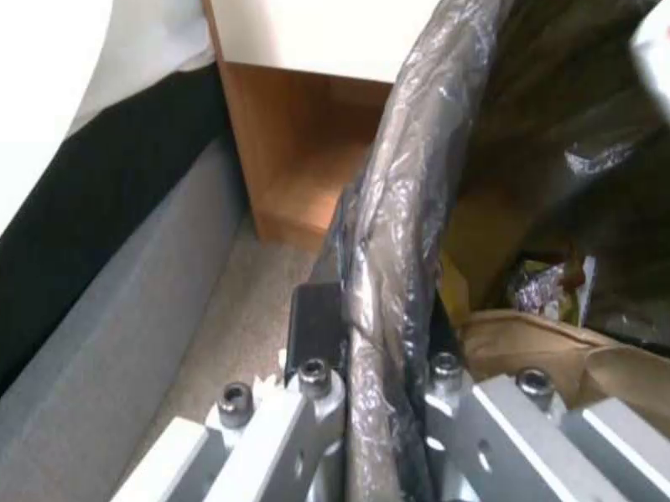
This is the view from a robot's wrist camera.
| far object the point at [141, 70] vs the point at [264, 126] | point at [264, 126] |
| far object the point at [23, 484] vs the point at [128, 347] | point at [128, 347] |
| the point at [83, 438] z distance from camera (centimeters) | 49.5 |
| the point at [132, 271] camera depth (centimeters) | 52.3 |
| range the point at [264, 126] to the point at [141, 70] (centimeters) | 25.3 |
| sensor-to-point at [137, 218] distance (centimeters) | 51.7 |
